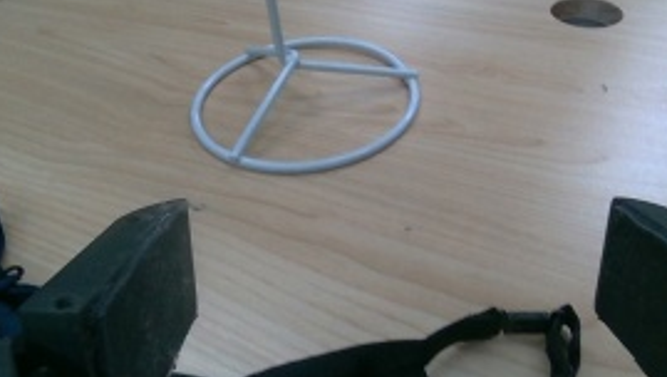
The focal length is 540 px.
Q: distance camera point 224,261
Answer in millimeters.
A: approximately 243 millimetres
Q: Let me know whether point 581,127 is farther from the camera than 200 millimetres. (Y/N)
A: Y
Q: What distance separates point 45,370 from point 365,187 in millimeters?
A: approximately 211 millimetres
